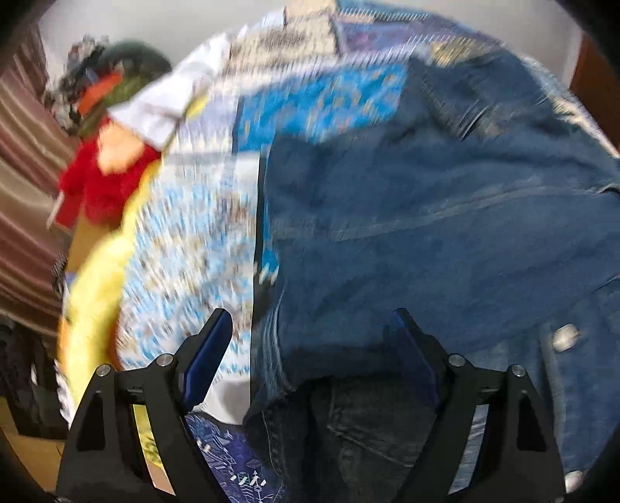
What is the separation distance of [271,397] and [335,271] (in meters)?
0.10

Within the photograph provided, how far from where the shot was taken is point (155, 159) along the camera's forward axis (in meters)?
0.33

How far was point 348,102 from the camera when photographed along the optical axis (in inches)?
9.54

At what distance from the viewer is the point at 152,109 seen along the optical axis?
1.106 feet

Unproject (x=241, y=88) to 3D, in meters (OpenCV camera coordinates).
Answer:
(-0.110, -0.258, 0.305)

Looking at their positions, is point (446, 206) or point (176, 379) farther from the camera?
point (446, 206)

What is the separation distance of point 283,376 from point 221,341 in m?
0.07

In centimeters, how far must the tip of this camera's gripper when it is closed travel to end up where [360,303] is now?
3.8

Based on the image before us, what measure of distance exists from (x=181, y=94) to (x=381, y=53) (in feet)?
1.25

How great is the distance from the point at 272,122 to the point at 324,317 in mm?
228

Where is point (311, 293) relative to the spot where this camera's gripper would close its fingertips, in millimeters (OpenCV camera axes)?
(1, -5, 31)

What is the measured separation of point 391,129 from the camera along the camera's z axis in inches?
8.07

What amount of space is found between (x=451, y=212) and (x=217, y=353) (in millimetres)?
173

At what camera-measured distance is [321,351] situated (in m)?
0.14

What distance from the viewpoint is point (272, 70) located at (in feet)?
1.05

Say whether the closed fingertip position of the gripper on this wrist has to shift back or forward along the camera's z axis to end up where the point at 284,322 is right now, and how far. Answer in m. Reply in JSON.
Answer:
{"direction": "forward", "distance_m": 0.028}

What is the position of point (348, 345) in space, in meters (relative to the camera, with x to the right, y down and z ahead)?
(0.024, 0.060, 0.140)

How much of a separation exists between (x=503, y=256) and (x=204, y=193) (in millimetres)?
256

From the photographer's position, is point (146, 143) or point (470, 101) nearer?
point (470, 101)

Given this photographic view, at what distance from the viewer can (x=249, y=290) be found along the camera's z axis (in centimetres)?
18.4

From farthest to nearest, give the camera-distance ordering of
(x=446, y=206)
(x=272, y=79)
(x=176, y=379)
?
(x=272, y=79), (x=446, y=206), (x=176, y=379)

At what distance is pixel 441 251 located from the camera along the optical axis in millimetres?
147

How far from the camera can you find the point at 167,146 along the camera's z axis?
331 millimetres

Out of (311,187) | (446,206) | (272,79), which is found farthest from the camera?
(272,79)

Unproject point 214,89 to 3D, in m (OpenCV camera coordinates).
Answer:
(-0.166, -0.278, 0.319)

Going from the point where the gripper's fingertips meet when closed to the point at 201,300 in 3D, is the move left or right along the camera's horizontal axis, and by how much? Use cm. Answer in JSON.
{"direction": "left", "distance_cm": 8.5}

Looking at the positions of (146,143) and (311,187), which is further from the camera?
(146,143)
